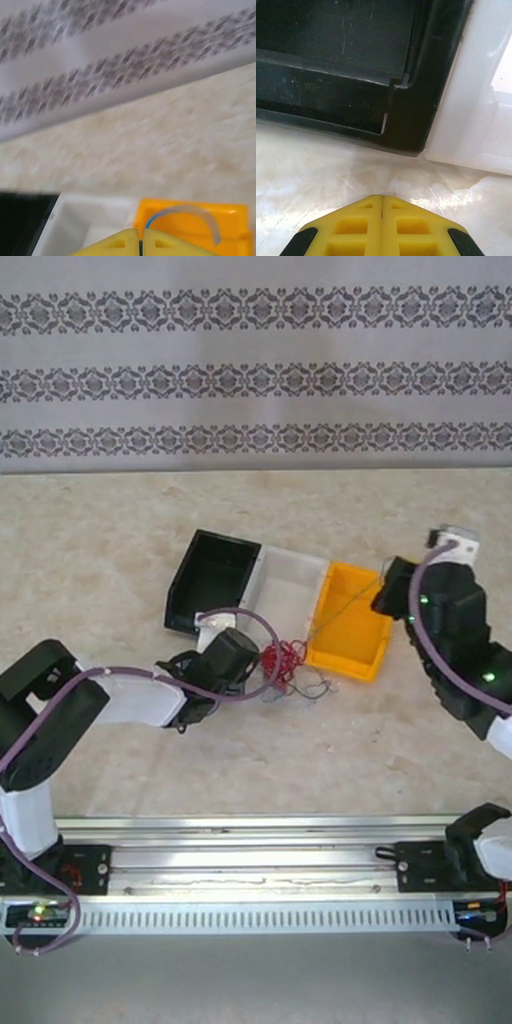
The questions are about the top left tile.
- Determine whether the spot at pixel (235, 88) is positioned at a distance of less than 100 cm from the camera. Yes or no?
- Yes.
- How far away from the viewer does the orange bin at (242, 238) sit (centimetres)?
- About 27.1 cm.
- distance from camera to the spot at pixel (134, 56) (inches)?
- About 21.7 in.
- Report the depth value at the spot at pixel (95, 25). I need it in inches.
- About 20.1 in.
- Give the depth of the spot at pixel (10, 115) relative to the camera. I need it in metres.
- About 0.645 m.
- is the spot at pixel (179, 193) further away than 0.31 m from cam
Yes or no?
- Yes.
